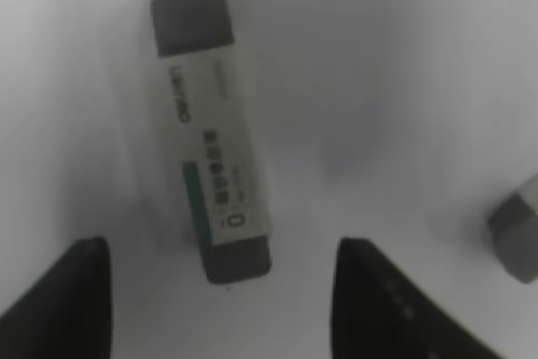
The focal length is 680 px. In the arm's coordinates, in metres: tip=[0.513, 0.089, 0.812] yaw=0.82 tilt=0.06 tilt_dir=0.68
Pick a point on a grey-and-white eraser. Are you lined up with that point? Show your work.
Grey-and-white eraser: at (209, 134)
Where the gripper would land: (210, 211)
Gap right in the image: about 0.000 m
Gap up in the image: about 0.018 m
Image right, in the arm's axes = (cos(yaw), sin(yaw)) = (cos(0.82), sin(0.82)) = (0.682, 0.731)
Image up, in the arm's axes = (-sin(yaw), cos(yaw)) = (-0.731, 0.682)
Move = gap right * image right + gap up * image up = 0.000 * (0.682, 0.731) + 0.018 * (-0.731, 0.682) = (-0.013, 0.012) m
Target = tip + move = (0.513, 0.089) + (-0.013, 0.012) = (0.500, 0.101) m
Distance to move = sqrt((-0.013)^2 + 0.012^2) = 0.018 m
Lined up (within 0.02 m)? 0.018 < 0.02, so yes
